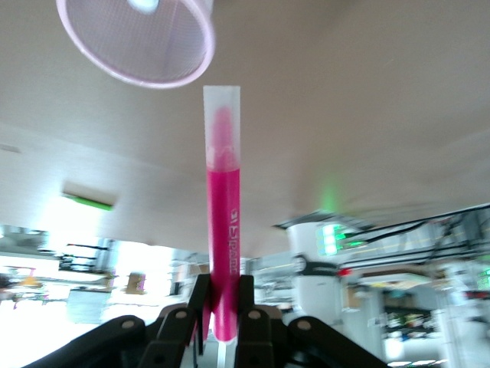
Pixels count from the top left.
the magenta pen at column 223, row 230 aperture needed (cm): 1.5
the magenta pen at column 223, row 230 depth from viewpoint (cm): 13.3
